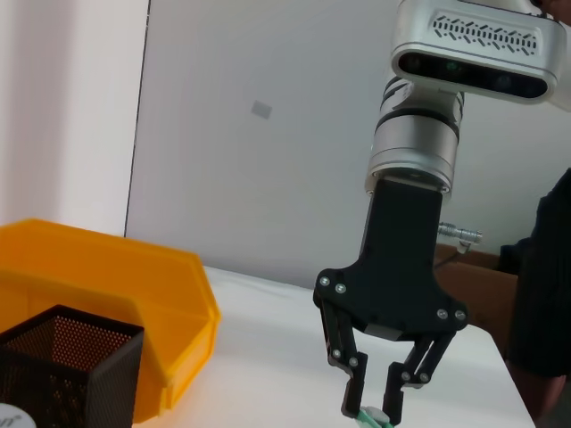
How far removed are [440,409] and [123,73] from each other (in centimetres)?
62.8

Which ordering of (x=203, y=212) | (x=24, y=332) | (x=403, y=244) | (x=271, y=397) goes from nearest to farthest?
(x=403, y=244) < (x=24, y=332) < (x=271, y=397) < (x=203, y=212)

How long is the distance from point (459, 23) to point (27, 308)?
0.36 m

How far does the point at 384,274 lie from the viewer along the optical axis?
0.31 meters

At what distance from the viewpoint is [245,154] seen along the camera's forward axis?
875 mm

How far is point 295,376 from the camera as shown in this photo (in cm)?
57.4

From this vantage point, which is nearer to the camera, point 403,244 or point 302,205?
point 403,244

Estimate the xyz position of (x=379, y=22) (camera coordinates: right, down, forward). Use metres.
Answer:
(0.149, -0.290, 0.816)

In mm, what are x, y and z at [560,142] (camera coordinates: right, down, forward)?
(1368, -364, 2673)

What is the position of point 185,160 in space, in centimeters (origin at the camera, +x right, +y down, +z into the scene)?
(-15.5, -9.2, 89.2)

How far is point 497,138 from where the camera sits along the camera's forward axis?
8.856 feet

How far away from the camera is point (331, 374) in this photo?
23.36 inches

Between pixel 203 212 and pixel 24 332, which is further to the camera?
pixel 203 212

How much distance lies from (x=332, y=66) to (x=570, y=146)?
2.27 m

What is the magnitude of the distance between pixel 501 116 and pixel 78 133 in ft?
7.88

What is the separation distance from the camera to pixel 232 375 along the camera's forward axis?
0.56 metres

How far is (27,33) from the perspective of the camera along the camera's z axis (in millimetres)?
589

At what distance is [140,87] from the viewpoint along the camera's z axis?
2.887 ft

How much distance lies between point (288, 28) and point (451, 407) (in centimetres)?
57.8

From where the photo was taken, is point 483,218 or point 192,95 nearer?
point 192,95

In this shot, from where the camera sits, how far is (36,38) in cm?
60.6

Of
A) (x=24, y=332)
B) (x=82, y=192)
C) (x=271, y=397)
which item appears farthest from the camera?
(x=82, y=192)

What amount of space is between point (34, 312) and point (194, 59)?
0.55 metres
